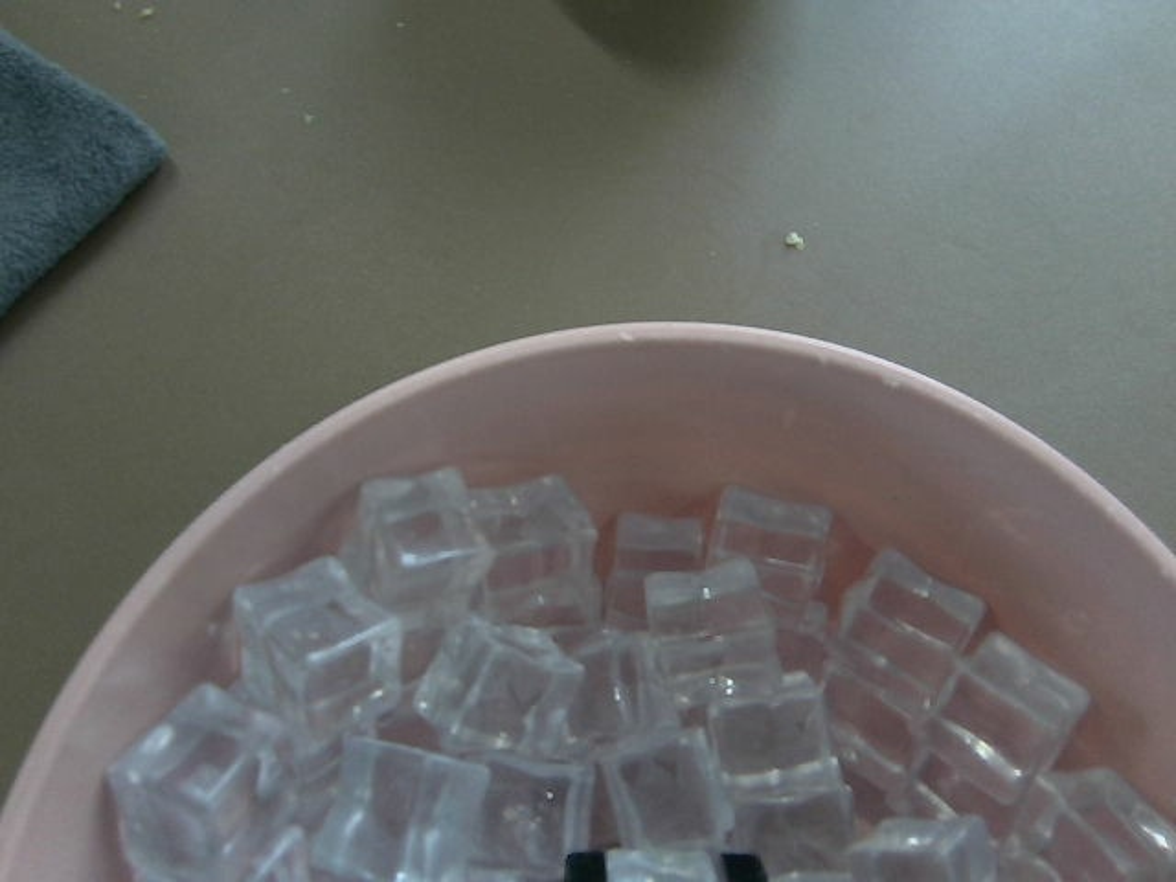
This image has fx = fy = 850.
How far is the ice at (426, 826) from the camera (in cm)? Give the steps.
Actual size ≈ 2.7 cm
Edges: (336, 804), (475, 838)
Size in the image = √((475 − 336)² + (838 − 804)²) = 143 px
Distance = focal length × actual size ÷ size in the image = 850 × 2.7 ÷ 143 = 16.0 cm
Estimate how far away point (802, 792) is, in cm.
17.8
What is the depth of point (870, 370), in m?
0.148
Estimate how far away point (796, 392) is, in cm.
15.8
